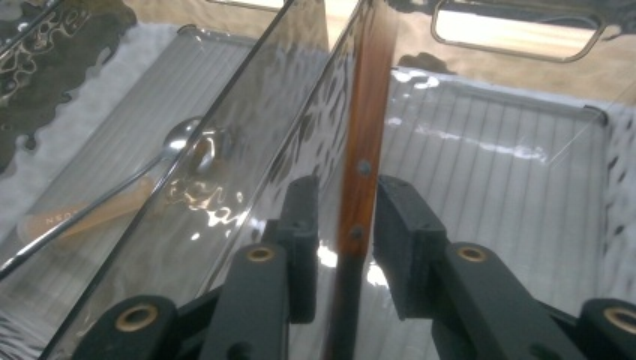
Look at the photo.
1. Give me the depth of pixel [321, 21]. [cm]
22.2
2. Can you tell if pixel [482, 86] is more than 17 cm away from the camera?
Yes
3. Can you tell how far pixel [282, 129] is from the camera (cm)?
21.7
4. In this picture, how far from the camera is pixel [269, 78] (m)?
0.182
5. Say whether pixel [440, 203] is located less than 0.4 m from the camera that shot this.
Yes
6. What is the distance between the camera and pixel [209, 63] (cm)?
27.2
